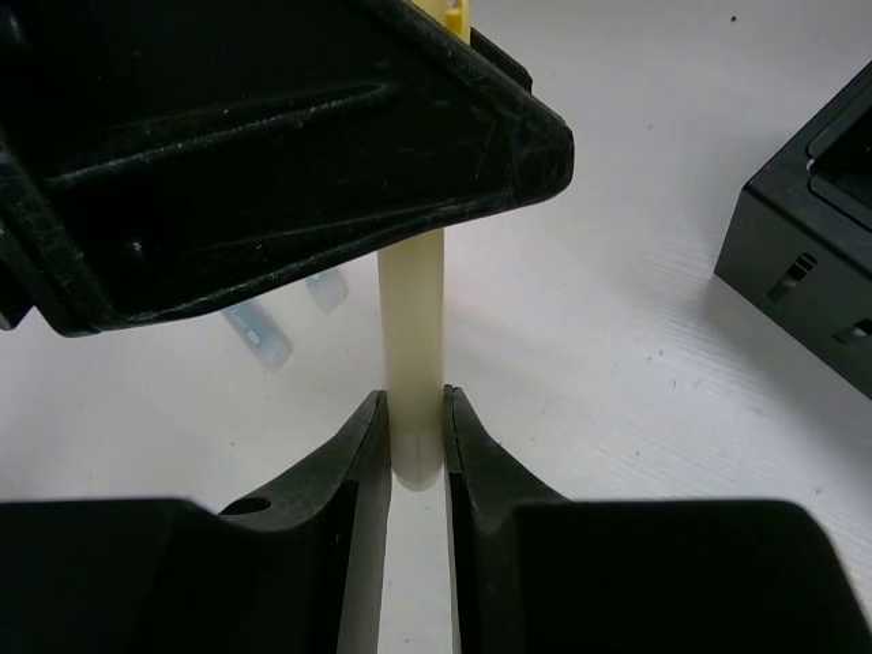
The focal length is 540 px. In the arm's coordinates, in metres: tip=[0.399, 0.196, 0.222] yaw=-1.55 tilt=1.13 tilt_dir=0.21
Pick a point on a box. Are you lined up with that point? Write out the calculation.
Box: at (804, 259)
Spot straight below the gripper: (553, 427)
Gap right in the picture ~ 0.117 m
Gap up in the picture ~ 0.053 m
Picture right, in the arm's axes = (cos(yaw), sin(yaw)) = (cos(-1.55), sin(-1.55)) = (0.021, -1.000)
Picture up, in the arm's axes = (-sin(yaw), cos(yaw)) = (1.000, 0.021)
Move = gap right * picture right + gap up * picture up = 0.117 * (0.021, -1.000) + 0.053 * (1.000, 0.021) = (0.055, -0.116) m
Goal = tip + move = (0.399, 0.196) + (0.055, -0.116) = (0.454, 0.080) m
Distance to move = sqrt(0.055**2 + (-0.116)**2) = 0.128 m
Lined up (within 0.02 m)? 0.128 >= 0.02, so no
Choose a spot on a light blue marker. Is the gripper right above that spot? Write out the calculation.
Light blue marker: at (259, 333)
Spot straight below the gripper: (553, 427)
Gap right in the picture ~ -0.219 m
Gap up in the picture ~ 0.078 m
Picture right, in the arm's axes = (cos(yaw), sin(yaw)) = (cos(-1.55), sin(-1.55)) = (0.021, -1.000)
Picture up, in the arm's axes = (-sin(yaw), cos(yaw)) = (1.000, 0.021)
Move = gap right * picture right + gap up * picture up = -0.219 * (0.021, -1.000) + 0.078 * (1.000, 0.021) = (0.073, 0.221) m
Goal = tip + move = (0.399, 0.196) + (0.073, 0.221) = (0.472, 0.417) m
Distance to move = sqrt(0.073**2 + 0.221**2) = 0.233 m
Lined up (within 0.02 m)? 0.233 >= 0.02, so no
